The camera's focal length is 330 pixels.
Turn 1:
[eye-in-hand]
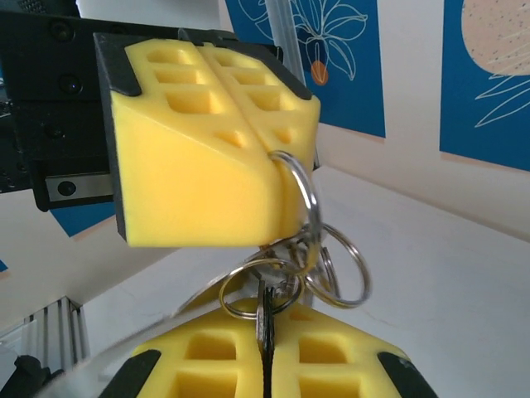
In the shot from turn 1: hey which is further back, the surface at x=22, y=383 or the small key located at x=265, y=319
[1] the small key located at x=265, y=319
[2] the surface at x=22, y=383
[2]
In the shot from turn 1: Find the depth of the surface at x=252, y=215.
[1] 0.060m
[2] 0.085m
[1]
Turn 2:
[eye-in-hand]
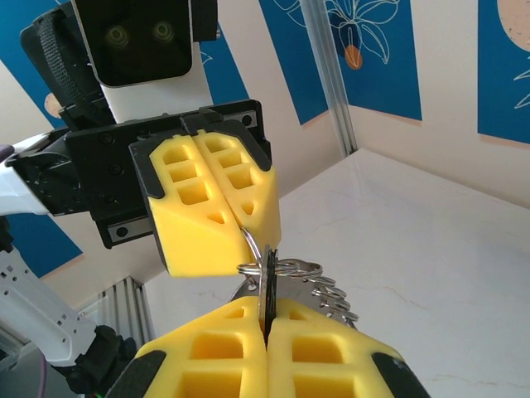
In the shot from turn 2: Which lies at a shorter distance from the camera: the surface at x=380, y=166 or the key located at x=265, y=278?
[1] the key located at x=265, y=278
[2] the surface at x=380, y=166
[1]
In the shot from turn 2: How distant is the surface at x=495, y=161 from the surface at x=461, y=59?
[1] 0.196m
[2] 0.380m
[1]
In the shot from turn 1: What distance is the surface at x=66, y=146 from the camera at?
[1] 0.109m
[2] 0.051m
[1]
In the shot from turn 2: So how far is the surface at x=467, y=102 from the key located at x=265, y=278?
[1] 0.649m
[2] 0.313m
[1]
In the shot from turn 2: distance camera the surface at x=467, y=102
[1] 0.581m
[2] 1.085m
[1]
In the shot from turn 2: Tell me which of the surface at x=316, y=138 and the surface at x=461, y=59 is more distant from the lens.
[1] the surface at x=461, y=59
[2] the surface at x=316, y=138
[2]
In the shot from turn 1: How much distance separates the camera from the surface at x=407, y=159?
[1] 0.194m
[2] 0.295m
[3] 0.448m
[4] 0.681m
[4]
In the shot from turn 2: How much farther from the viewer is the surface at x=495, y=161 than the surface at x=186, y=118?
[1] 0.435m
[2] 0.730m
[1]
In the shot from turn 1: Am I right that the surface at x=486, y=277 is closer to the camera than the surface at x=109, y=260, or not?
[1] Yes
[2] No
[1]
